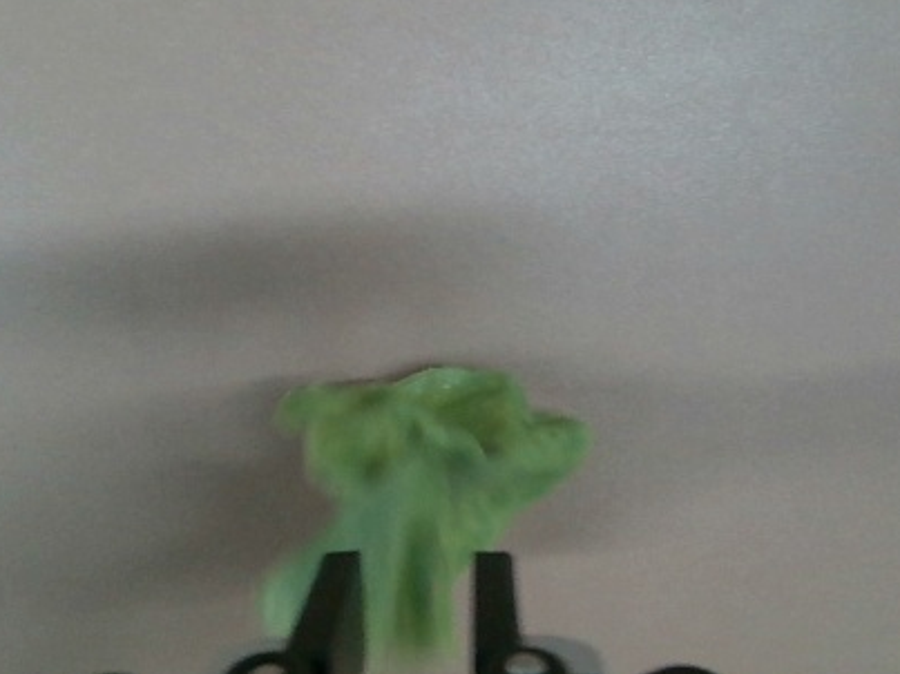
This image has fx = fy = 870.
- What 3D move, in the hand's own frame, puts the fingertips on the crinkled leaf at x=436, y=440? In inches, please.
- Looks like 0.1 in to the right, 0.7 in up and 1.6 in forward.
